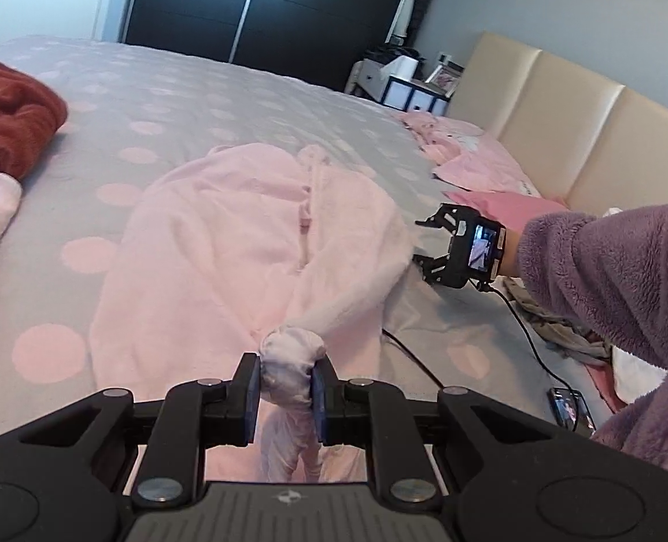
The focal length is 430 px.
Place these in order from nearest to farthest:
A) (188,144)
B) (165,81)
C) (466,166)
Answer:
(188,144)
(165,81)
(466,166)

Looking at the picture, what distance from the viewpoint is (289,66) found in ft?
8.024

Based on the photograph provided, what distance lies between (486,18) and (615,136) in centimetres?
117.4

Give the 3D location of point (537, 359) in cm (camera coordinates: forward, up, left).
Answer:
(62.0, -14.0, -32.3)

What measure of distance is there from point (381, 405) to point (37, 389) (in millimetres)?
337

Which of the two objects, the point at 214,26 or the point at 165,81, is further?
the point at 214,26

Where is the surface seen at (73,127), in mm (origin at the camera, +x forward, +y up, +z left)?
(684, 276, 493)

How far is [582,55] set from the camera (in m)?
1.268

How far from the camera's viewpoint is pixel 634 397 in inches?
21.99

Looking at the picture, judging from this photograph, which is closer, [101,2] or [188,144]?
[188,144]

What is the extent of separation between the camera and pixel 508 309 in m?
0.714

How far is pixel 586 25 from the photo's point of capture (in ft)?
4.065

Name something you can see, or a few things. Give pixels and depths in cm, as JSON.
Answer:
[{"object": "purple fleece sleeve", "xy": [633, 268], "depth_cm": 36.5}, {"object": "cream headboard", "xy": [592, 141], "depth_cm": 114.9}, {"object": "grey dotted bedspread", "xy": [181, 106], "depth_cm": 96.8}]

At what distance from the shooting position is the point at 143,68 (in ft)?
3.817

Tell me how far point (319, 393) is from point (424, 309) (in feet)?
1.737

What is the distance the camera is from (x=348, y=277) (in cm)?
61.4

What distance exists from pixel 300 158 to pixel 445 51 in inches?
69.73

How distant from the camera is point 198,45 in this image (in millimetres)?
2261
